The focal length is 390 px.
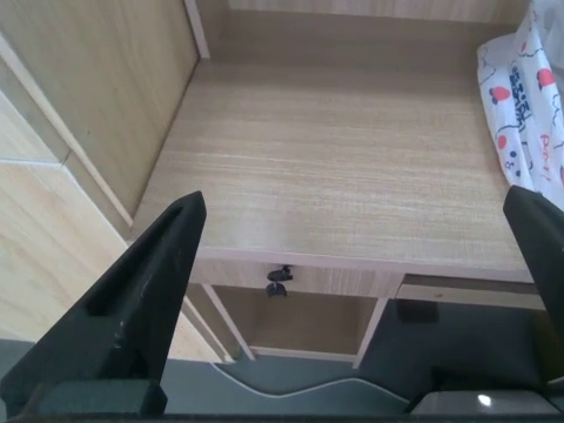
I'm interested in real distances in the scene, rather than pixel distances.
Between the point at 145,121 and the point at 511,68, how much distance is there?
19.10 inches

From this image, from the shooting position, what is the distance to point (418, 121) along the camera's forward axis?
521 mm

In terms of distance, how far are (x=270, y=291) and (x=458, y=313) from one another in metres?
0.818

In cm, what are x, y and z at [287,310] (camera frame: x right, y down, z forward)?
(1.5, 25.9, 99.8)

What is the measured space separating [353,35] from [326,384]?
831 mm

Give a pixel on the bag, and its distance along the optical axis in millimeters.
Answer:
[563,129], 389 millimeters

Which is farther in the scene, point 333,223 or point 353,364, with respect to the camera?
point 353,364

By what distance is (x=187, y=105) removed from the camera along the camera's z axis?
1.828 feet

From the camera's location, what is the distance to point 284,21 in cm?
66.6

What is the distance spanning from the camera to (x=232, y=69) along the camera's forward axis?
1.961 ft

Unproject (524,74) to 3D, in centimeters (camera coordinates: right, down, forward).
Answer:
(31.0, -17.6, 46.4)

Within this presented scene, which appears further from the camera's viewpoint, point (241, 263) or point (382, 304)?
point (382, 304)

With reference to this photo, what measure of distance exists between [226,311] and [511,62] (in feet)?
2.019

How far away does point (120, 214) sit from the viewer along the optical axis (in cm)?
45.4

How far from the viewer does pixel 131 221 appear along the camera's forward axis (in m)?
0.462

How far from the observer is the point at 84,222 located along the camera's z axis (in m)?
0.443

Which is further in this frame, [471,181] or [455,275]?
[471,181]

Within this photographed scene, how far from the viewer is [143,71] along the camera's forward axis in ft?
1.529
